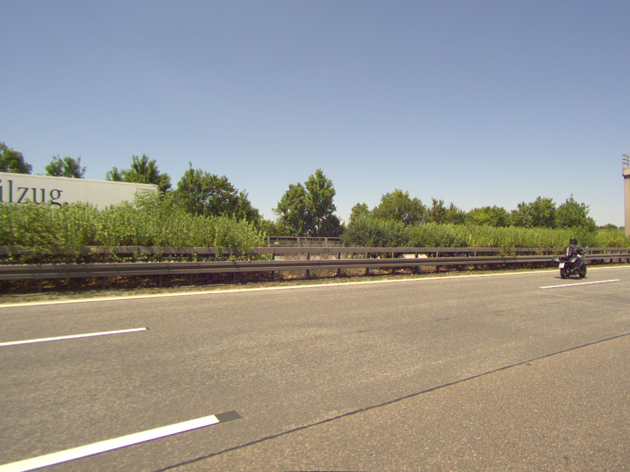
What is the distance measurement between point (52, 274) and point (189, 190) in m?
12.6

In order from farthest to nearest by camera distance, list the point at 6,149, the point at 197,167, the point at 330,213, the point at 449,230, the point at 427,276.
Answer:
1. the point at 330,213
2. the point at 197,167
3. the point at 6,149
4. the point at 449,230
5. the point at 427,276

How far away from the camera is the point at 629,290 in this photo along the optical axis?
1096cm

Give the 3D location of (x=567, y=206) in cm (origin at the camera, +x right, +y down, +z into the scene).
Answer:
(4359, -497, 6580)

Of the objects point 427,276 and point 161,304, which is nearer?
point 161,304

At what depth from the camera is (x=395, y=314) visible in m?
7.23

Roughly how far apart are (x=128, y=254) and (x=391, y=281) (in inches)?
302

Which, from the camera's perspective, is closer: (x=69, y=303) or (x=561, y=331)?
(x=561, y=331)

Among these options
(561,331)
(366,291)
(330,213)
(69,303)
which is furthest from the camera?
(330,213)

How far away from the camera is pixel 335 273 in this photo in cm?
1351

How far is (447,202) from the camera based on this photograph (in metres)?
50.0

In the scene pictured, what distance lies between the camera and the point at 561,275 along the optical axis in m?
14.9

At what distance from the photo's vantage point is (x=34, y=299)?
8.24 m

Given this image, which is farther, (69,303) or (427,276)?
(427,276)

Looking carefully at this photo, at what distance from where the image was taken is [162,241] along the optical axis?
11198 millimetres

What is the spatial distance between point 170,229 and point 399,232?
9338mm

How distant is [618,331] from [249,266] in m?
9.84

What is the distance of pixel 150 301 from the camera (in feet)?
26.9

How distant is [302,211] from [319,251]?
83.0 feet

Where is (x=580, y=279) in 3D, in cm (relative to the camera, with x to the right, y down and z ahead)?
(932, 145, 1335)

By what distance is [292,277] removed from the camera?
1252 centimetres

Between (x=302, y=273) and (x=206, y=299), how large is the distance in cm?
521

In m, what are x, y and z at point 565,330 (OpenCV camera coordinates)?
(4.07, 1.48, 6.18)
